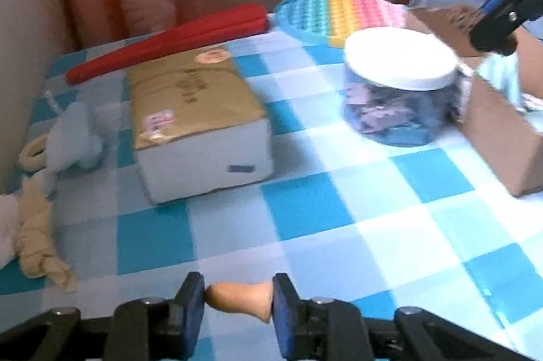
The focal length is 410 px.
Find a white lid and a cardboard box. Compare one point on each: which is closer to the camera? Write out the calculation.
White lid: pixel (399, 57), depth ≈ 30.3 cm
Cardboard box: pixel (199, 126), depth ≈ 27.0 cm
Compare the depths: 27.0 < 30.3
Answer: cardboard box
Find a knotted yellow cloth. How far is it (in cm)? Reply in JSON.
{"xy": [39, 259], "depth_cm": 25.2}
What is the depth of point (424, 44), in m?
0.320
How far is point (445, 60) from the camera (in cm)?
29.9
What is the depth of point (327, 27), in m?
0.500
